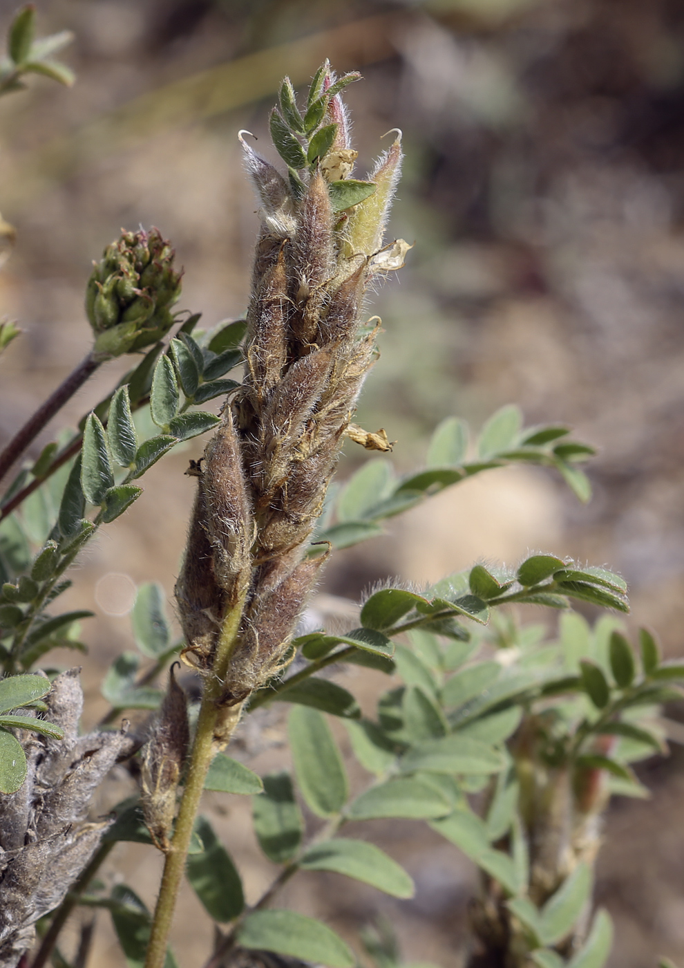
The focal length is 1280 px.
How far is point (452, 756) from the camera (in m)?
0.160
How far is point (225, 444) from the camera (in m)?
0.115
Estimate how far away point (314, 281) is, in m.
0.114
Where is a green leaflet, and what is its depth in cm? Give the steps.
Location: (360, 864)
Opposite edges: (309, 848), (412, 883)
Apparent size = √((412 - 309)² + (883 - 848)²) = 109 px
Physical size ≈ 1.3 cm
Distance from the camera = focal length · physical size / apparent size = 1280 · 1.3 / 109 = 15.3 cm
